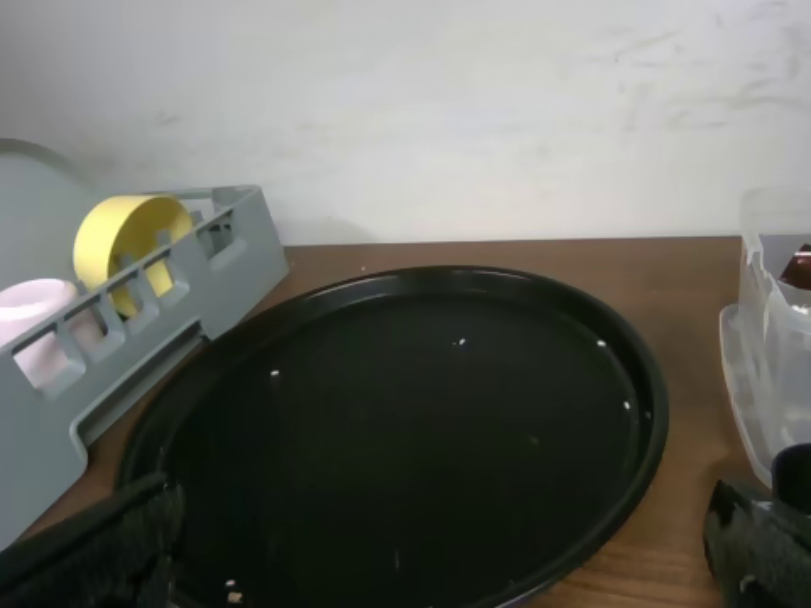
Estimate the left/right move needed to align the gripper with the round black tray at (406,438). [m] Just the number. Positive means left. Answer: 0.024
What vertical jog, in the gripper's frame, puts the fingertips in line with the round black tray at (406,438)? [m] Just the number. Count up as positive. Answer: -0.159
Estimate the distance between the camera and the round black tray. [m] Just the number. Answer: 0.359
